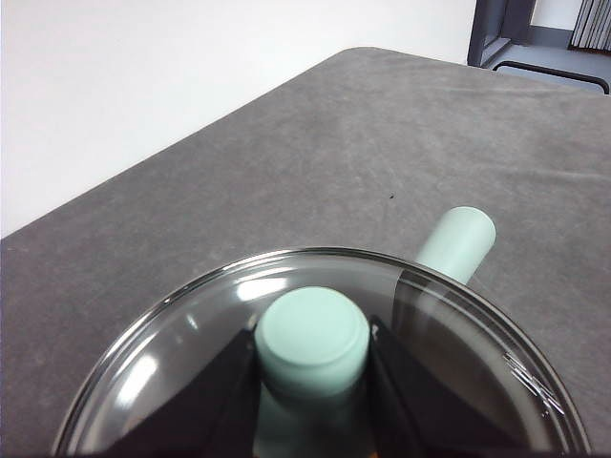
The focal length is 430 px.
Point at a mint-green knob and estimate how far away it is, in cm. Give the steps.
Position in the image: (312, 333)
Opposite edges: (311, 287), (311, 399)
Size in the image = 399 - 287 = 112 px
Actual size ≈ 3.0 cm
Distance from the camera = focal length × actual size / size in the image = 430 × 3.0 / 112 = 11.5 cm
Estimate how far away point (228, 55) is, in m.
0.58
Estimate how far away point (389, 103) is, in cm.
61.8
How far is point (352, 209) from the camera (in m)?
0.45
